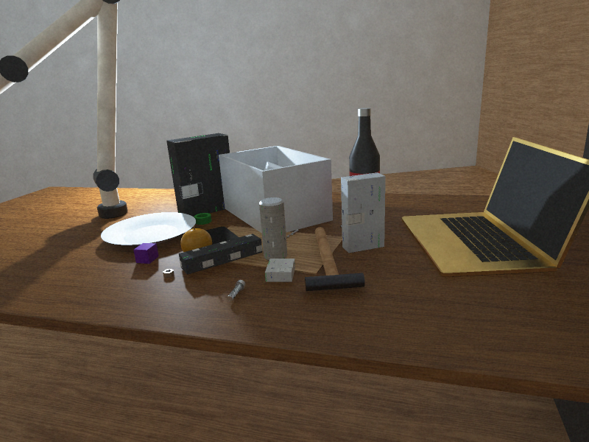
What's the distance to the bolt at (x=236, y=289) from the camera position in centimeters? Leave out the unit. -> 79.2
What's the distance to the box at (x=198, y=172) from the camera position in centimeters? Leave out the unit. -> 123.1
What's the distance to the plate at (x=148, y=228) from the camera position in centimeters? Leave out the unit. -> 117.4
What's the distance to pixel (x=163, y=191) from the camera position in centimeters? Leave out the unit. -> 157.1
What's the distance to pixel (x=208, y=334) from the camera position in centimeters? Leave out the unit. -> 68.3
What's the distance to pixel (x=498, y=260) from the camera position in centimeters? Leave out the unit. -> 84.6
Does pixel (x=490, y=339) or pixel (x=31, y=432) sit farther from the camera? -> pixel (x=31, y=432)
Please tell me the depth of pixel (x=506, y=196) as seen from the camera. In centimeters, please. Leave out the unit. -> 102.7
